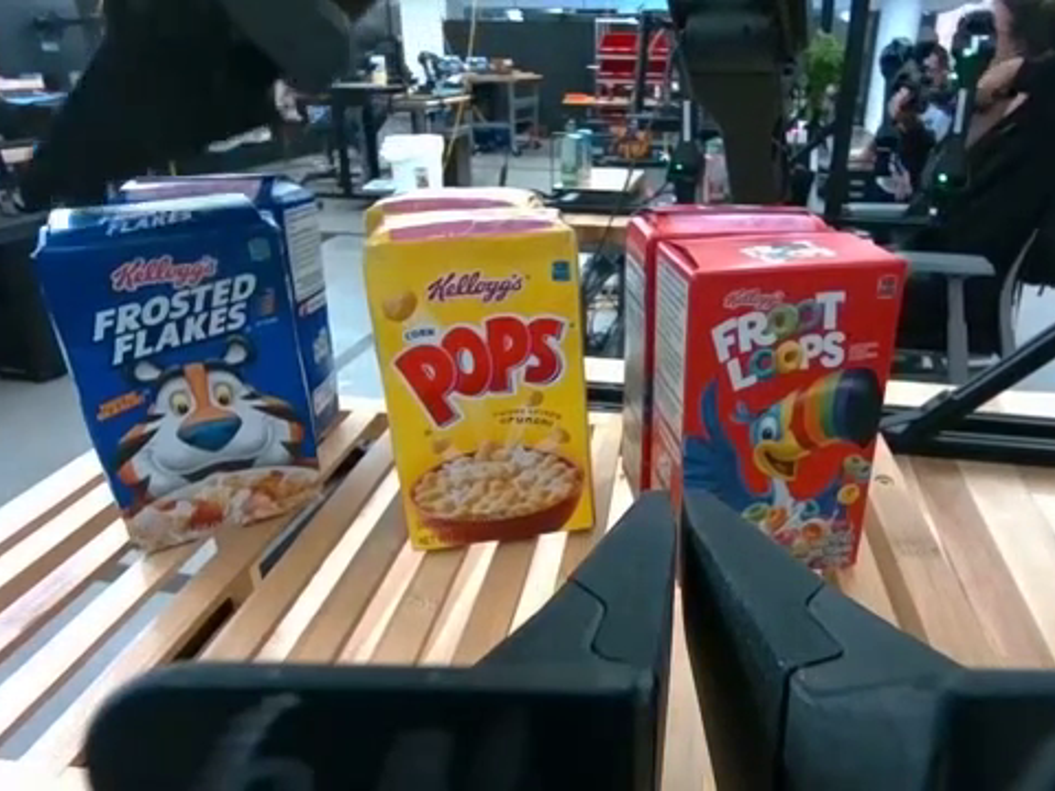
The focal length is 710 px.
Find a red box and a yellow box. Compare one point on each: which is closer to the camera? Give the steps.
Red box: at (776, 310), depth ≈ 22.3 cm
Yellow box: at (469, 273), depth ≈ 24.7 cm
Comparison: 22.3 < 24.7
Answer: red box
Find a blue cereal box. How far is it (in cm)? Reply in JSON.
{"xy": [161, 271], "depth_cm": 24.7}
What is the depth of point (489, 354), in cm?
25.8
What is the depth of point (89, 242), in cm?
23.5
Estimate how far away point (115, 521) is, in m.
0.299
